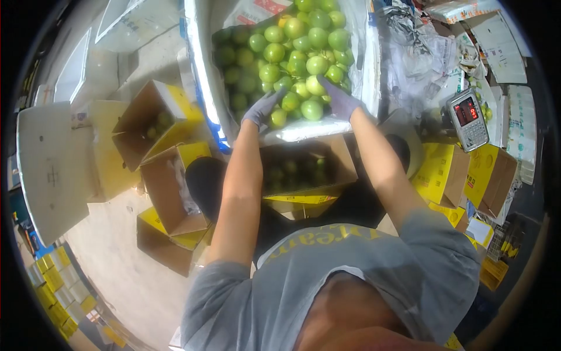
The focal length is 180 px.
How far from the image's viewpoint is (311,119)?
1.564ft

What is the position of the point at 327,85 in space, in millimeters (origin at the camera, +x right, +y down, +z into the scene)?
(117, -223, 411)

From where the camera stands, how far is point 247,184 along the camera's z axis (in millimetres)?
339

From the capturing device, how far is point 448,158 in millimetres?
513

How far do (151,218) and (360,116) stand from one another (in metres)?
0.750

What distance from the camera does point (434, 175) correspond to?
58.9cm

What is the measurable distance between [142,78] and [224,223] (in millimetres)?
899

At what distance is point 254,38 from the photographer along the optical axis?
401 mm

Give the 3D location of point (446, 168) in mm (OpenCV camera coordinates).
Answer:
(696, -16, 515)

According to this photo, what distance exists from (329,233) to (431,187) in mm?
683

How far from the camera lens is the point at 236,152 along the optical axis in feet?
1.192

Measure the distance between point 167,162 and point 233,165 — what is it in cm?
47.5

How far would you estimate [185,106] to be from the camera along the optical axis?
62.1 centimetres

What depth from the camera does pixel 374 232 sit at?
0.736 ft

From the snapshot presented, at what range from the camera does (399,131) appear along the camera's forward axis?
2.035 ft

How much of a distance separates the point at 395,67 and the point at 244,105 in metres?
0.717

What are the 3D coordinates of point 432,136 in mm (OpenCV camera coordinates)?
(864, -203, 742)

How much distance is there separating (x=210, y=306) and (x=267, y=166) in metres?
0.528
